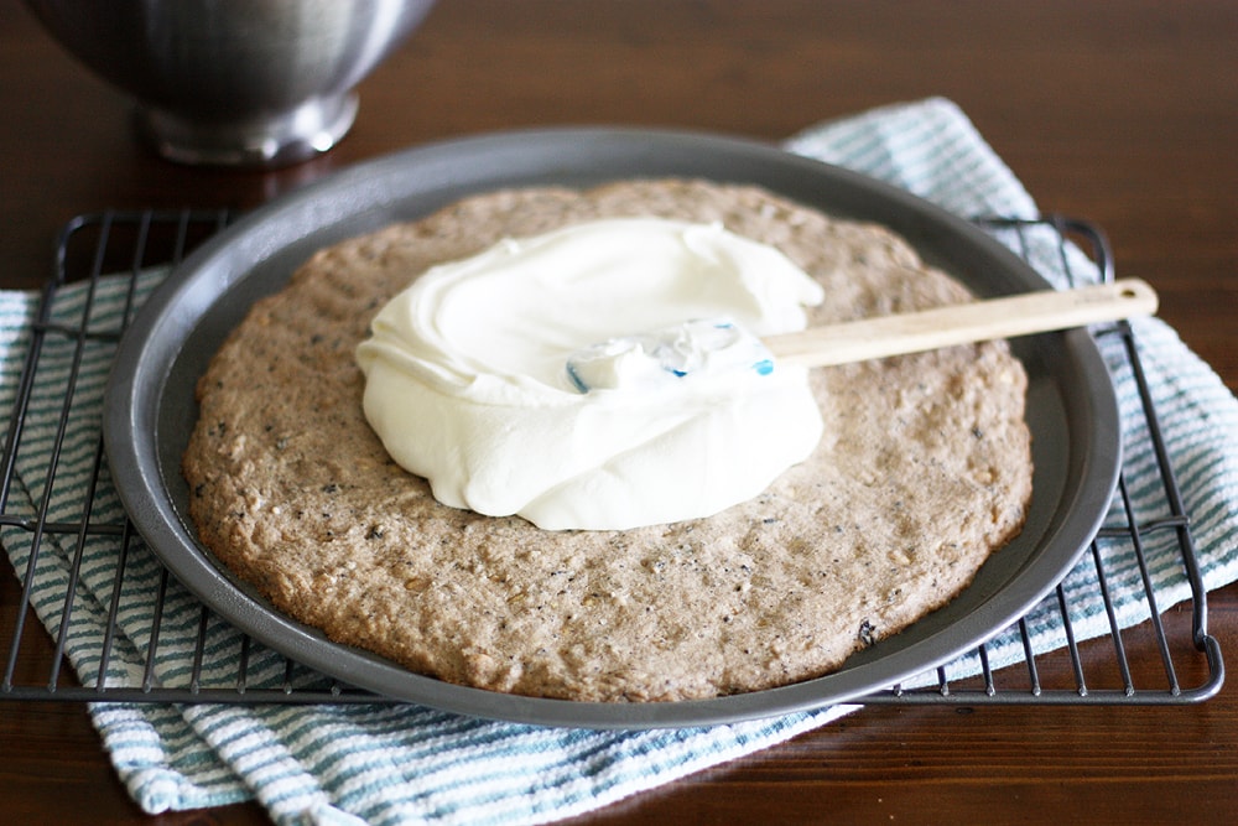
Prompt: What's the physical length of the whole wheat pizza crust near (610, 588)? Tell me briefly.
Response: Probably 0.289 m.

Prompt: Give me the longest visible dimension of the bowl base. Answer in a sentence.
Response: It's about 0.092 m long.

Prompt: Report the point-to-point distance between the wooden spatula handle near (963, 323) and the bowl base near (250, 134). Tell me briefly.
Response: Best guess: 0.334 m.

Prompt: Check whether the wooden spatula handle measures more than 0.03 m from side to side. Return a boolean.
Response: false

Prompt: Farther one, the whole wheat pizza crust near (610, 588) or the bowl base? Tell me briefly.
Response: The bowl base.

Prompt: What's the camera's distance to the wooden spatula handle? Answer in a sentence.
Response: It's 0.751 m away.

